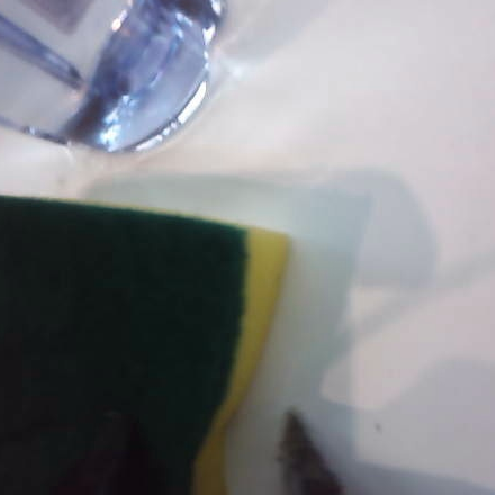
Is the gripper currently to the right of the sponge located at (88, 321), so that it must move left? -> yes
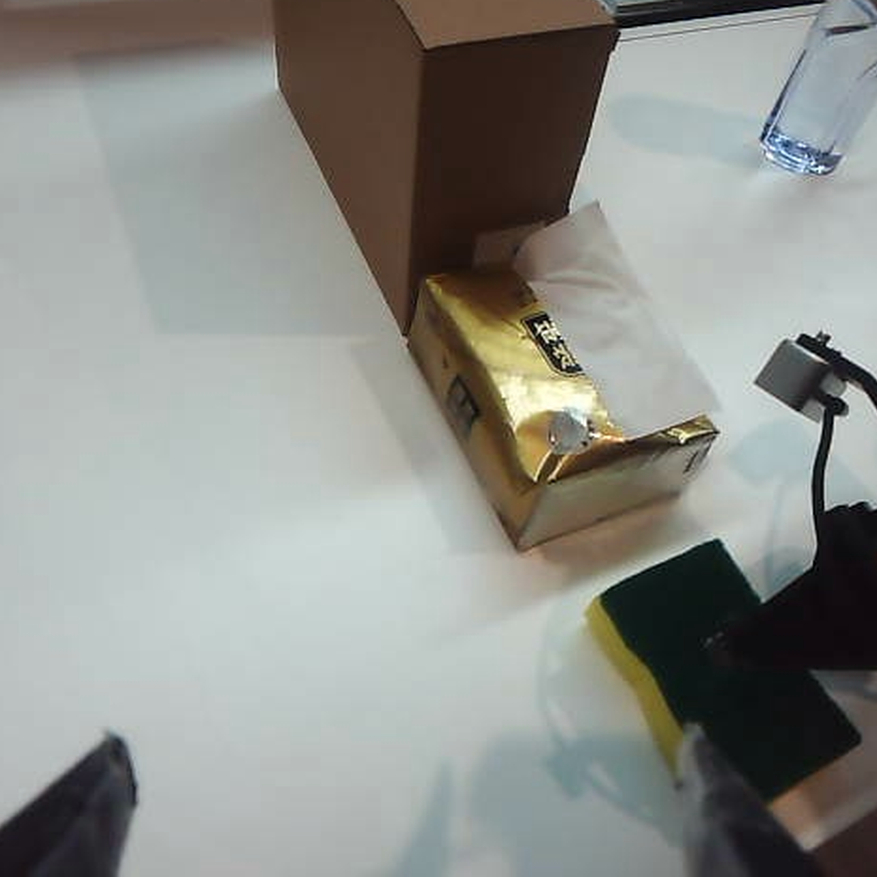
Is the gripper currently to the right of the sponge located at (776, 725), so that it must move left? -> no
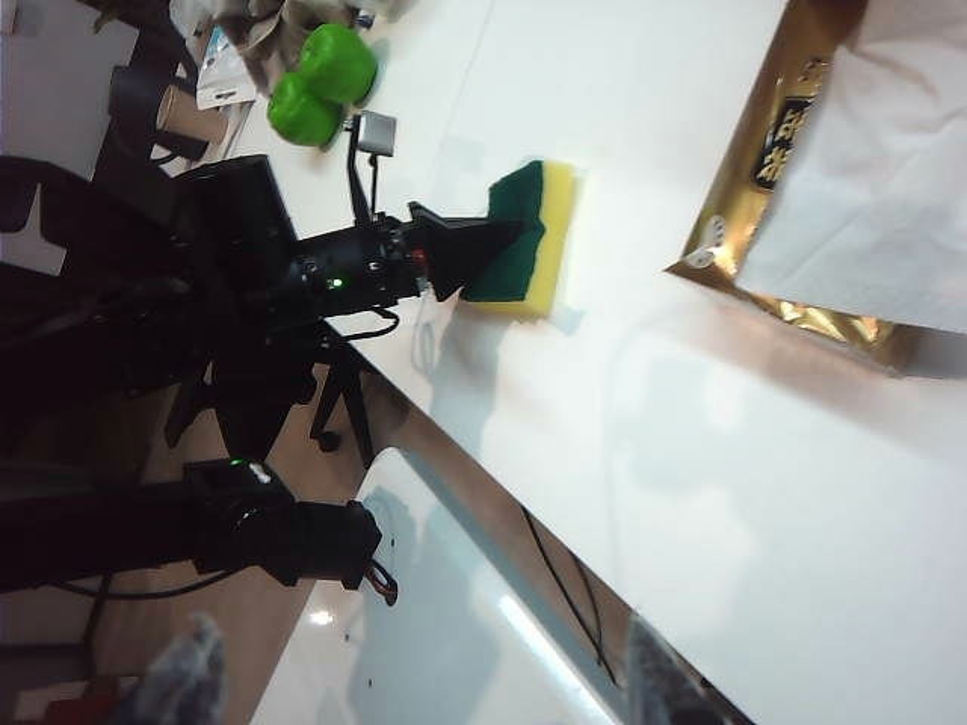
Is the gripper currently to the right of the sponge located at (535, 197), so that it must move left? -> no
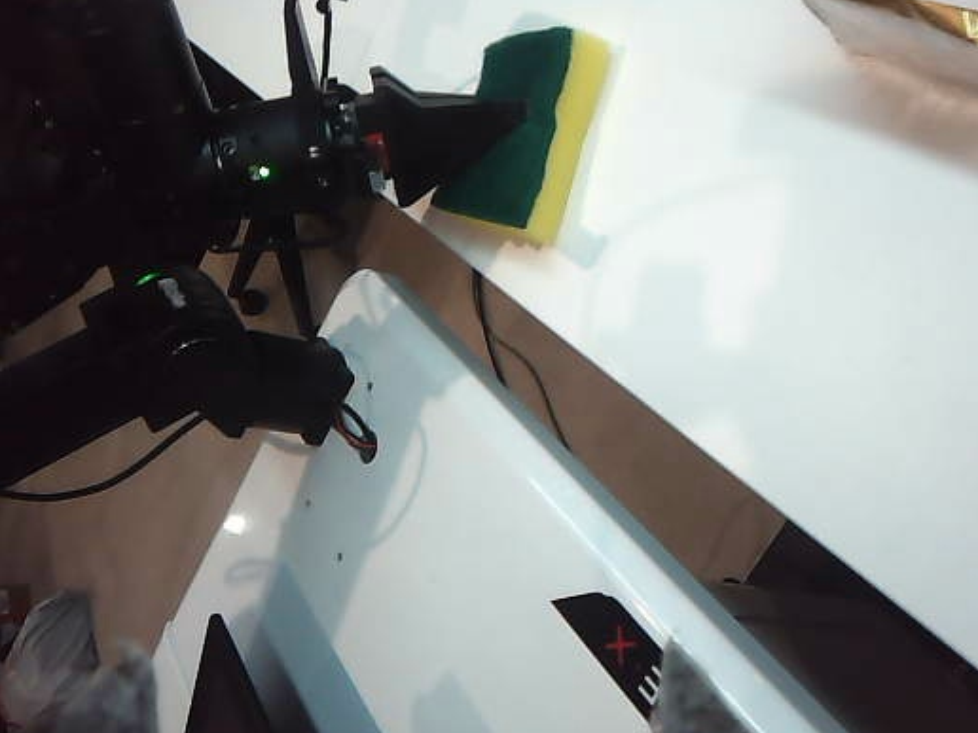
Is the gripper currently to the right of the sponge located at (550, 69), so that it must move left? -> no
